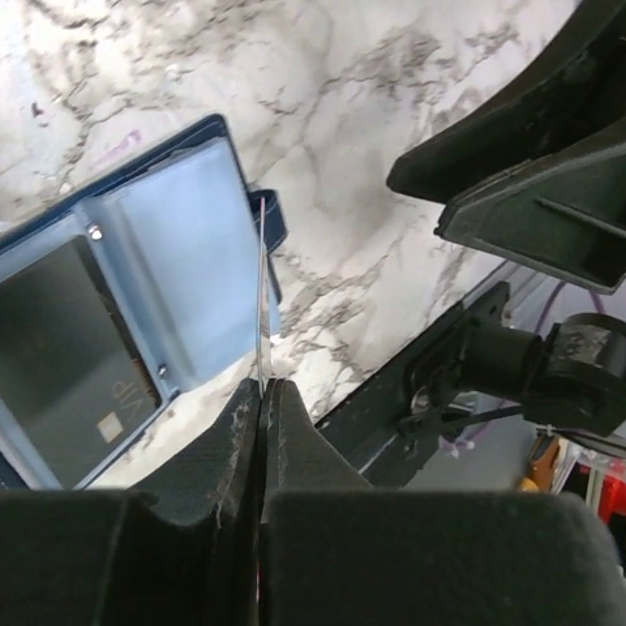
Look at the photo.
* **the black VIP credit card z distance from camera:** 19.6 centimeters.
* **width across the black VIP credit card:** 5.0 centimeters.
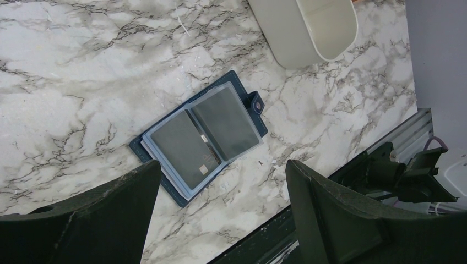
* **the grey credit card at (177, 138) z distance from camera:** 27.8 centimeters.
* **width across the grey credit card at (177, 138):** 4.7 centimeters.
